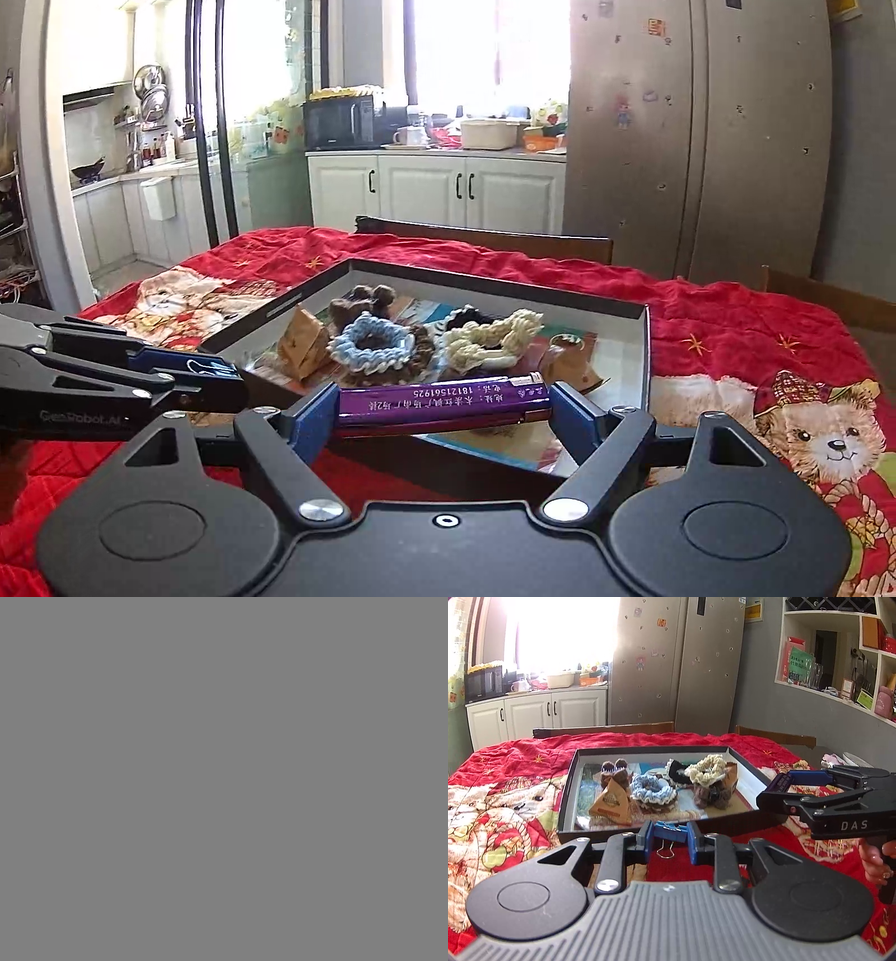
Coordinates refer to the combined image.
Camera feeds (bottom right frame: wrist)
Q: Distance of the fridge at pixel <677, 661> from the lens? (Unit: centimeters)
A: 121.9 cm
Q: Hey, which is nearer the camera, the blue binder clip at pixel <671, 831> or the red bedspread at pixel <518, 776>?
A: the blue binder clip
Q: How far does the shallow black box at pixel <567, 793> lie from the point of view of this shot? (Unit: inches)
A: 10.0 in
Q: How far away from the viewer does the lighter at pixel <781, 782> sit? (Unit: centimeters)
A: 19.6 cm
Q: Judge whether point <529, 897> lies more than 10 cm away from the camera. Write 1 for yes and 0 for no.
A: 0
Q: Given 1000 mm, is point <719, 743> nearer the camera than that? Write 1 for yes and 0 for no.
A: 1
